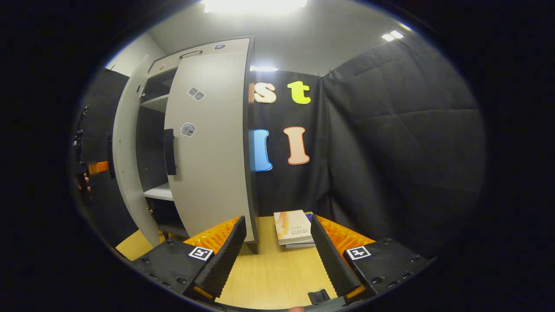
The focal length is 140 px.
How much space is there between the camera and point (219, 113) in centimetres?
36.9

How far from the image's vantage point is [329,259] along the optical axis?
0.074m

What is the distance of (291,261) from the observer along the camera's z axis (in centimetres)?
50.6

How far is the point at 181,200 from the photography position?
367 millimetres

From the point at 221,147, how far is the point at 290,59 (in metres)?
1.307

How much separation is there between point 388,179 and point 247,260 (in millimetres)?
892

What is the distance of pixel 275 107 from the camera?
998 mm

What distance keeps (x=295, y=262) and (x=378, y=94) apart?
1.138 metres

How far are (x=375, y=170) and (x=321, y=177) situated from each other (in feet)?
1.569

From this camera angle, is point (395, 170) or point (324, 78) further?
point (324, 78)

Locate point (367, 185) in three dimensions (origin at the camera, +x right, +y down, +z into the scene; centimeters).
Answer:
(56.2, 18.7, 72.2)

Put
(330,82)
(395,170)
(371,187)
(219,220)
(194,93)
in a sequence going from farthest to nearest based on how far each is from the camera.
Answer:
(330,82)
(371,187)
(395,170)
(219,220)
(194,93)

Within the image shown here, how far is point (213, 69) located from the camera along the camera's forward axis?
13.41 inches

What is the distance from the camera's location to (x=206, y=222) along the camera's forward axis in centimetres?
39.9

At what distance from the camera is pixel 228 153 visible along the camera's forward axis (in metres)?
0.391

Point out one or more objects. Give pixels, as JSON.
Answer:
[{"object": "table", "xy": [269, 273]}]

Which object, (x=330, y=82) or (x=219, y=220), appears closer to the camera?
(x=219, y=220)

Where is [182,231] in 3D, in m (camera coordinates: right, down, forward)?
(-0.446, 0.384, 0.448)
